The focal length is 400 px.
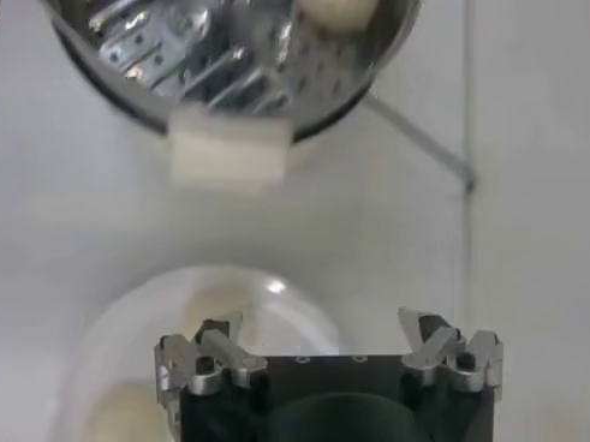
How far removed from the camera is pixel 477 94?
0.550 meters

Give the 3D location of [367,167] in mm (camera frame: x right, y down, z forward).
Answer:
(92, -68, 503)

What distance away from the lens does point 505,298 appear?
19.98 inches

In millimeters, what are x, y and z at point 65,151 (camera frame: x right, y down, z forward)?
(-254, -76, 443)

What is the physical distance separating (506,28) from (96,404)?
0.717 metres

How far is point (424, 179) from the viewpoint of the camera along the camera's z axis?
0.514 m

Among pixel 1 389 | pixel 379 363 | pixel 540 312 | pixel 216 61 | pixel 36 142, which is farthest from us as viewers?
pixel 540 312

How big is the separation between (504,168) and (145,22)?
47.0 centimetres

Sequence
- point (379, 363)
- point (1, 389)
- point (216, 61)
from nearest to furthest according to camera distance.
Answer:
1. point (379, 363)
2. point (216, 61)
3. point (1, 389)

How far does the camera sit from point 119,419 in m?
0.403

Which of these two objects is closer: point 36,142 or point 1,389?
point 1,389

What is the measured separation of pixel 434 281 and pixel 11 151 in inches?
20.12

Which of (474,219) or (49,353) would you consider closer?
(49,353)

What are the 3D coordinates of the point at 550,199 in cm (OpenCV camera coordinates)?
(36.0, -2.9, 54.5)

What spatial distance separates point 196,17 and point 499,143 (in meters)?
0.427

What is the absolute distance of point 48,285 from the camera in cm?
41.6

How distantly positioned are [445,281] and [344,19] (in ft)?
1.077

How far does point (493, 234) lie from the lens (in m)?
0.519

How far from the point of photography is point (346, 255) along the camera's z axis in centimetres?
47.9

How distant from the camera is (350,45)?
1.200ft

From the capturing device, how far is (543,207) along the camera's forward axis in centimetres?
54.1

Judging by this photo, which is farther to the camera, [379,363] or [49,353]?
[49,353]

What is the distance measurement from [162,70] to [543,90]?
539 mm
